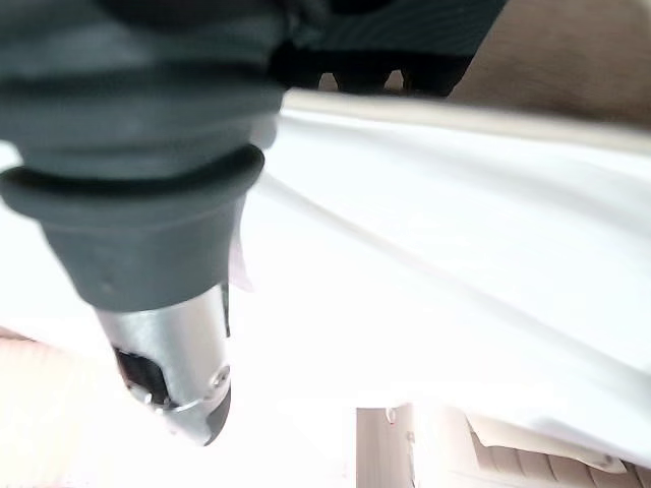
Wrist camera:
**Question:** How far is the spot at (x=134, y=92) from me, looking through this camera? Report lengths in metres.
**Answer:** 0.110 metres

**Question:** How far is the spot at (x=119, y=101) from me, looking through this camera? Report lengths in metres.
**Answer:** 0.111 metres

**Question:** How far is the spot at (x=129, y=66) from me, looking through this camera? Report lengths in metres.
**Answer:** 0.107 metres

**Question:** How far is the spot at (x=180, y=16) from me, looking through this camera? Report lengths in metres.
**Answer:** 0.109 metres

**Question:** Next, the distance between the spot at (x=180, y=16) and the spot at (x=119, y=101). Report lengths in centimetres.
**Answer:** 3.5 centimetres

